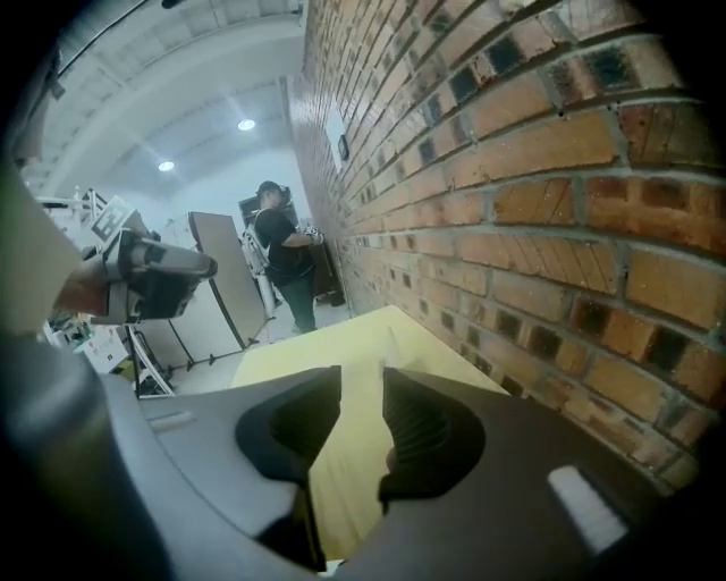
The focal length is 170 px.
Question: Between the spot at pixel (x=250, y=304) and the spot at pixel (x=397, y=179), what's the distance? In m, please.
Answer: 2.71 m.

Question: The spot at pixel (x=250, y=304) is less than 1.7 m from camera, true? True or false?
Answer: False.

Question: How far back from the lens is the spot at pixel (x=397, y=179)? In m, please.
Answer: 0.38 m.

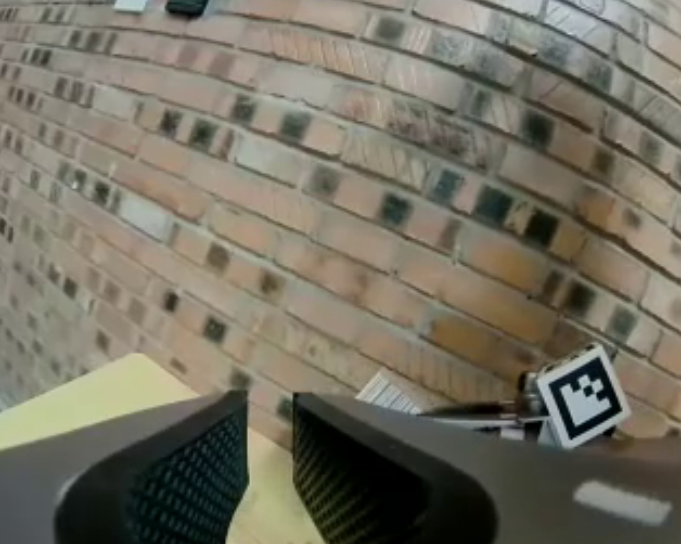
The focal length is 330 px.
Question: Between the spot at pixel (x=70, y=22) and the spot at pixel (x=92, y=436), what's the distance? In m, please.
Answer: 0.95 m.

Question: The spot at pixel (x=371, y=280) is less than 1 m from camera, true? True or false?
Answer: True.

Question: How far back from the lens is the spot at pixel (x=287, y=280)? In m, please.
Answer: 0.49 m.

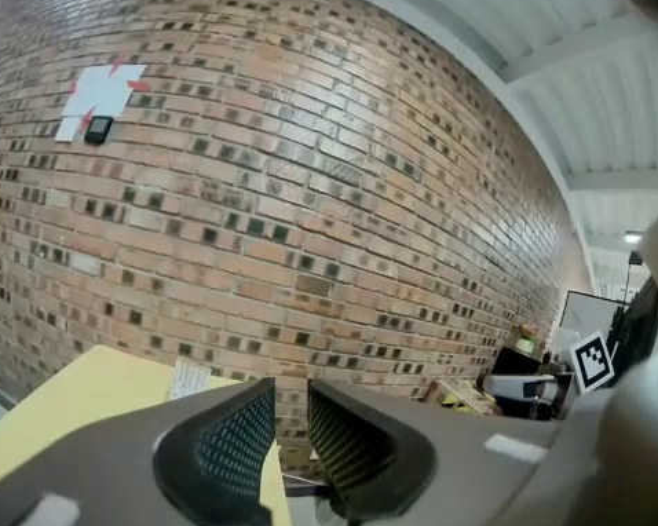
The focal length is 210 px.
Question: Between the spot at pixel (x=370, y=270) and the spot at pixel (x=233, y=347), what's the distance? In m, please.
Answer: 0.52 m.

Question: The spot at pixel (x=114, y=395) is less than 0.2 m from camera, true? True or false?
Answer: False.

Question: How far back from the lens is the spot at pixel (x=185, y=152)? In m, please.
Answer: 0.47 m.

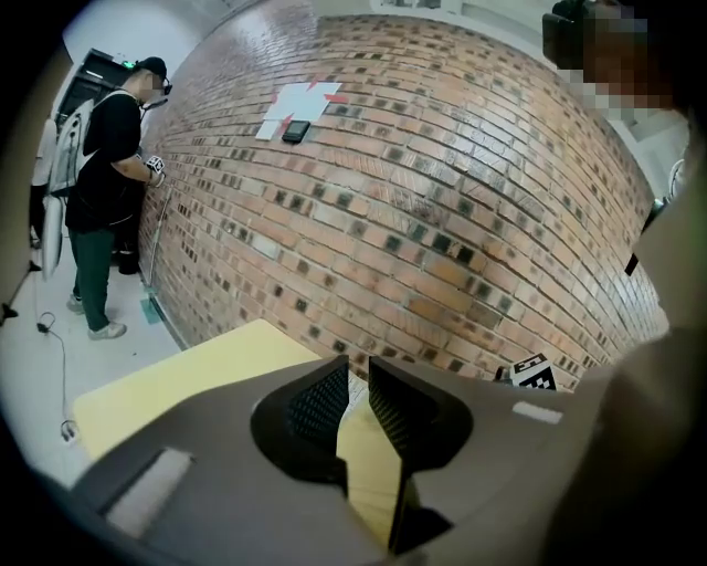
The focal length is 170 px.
Question: Between the spot at pixel (x=400, y=247) and the spot at pixel (x=287, y=322), what's the distance? In m, please.
Answer: 0.45 m.

Question: The spot at pixel (x=468, y=173) is less than 0.21 m from camera, true? True or false?
Answer: False.

Question: How far back from the lens is the spot at pixel (x=287, y=322)? In m, please.
Answer: 0.56 m.

